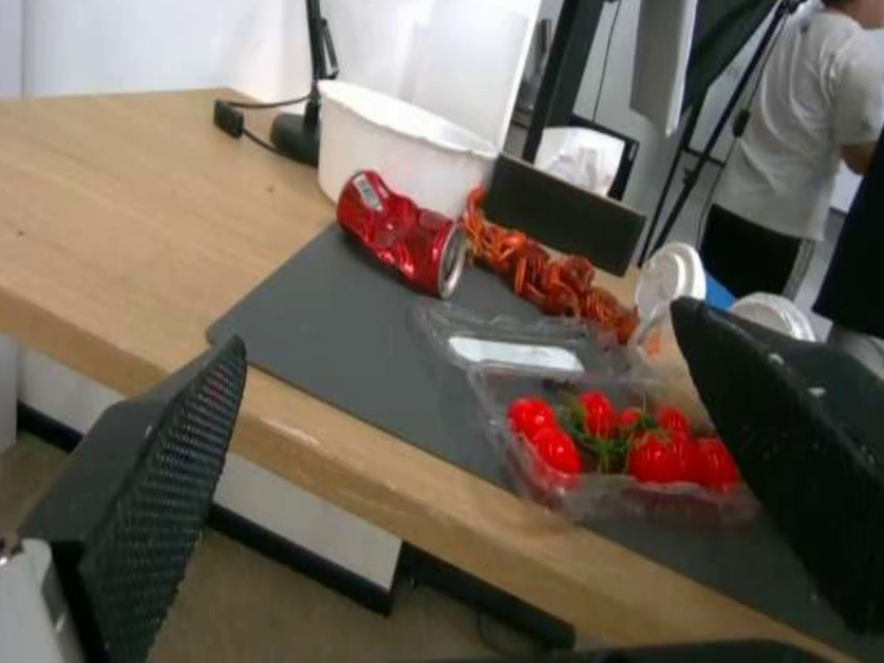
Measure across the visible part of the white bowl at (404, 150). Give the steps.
True size ≈ 19.4 cm
Edge pixels: (320, 139), (494, 163)
Size in pixels = √((494 − 320)² + (163 − 139)²) = 176 px
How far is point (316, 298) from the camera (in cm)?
38.7
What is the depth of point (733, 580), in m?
0.285
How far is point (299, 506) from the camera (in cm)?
109.8
